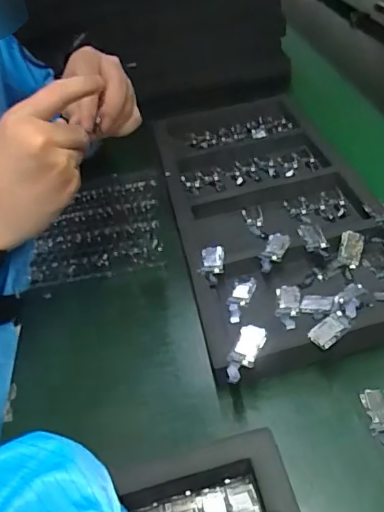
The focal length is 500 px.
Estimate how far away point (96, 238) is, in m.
0.613
